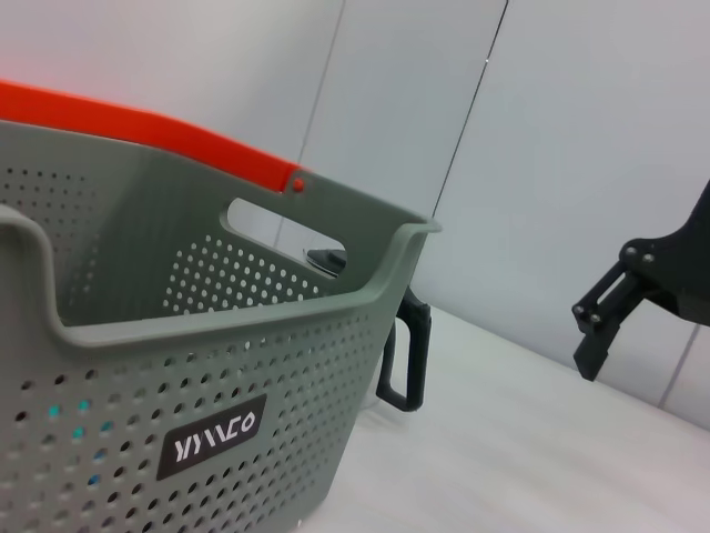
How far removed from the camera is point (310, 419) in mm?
345

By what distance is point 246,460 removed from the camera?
30.2 cm

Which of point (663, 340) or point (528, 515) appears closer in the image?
point (528, 515)

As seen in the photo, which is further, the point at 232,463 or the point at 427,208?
the point at 427,208

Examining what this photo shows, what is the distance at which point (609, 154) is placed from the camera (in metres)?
0.88

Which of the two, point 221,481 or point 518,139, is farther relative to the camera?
point 518,139

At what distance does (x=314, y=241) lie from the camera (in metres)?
0.76

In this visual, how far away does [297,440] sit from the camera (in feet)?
1.12

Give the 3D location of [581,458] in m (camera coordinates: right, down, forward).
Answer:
(0.219, 0.175, 0.638)

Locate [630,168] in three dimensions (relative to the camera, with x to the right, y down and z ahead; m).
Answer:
(0.362, -0.132, 0.872)

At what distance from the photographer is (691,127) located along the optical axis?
0.83 meters

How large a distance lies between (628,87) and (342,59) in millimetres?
411

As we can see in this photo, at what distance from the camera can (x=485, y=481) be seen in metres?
0.53

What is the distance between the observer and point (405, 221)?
41.7 centimetres

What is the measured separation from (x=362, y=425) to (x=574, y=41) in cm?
61.8

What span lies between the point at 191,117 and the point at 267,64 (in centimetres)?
9.3

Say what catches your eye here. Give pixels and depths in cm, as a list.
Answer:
- bin wall (222, 422): 27.4 cm

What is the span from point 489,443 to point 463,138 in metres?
0.51
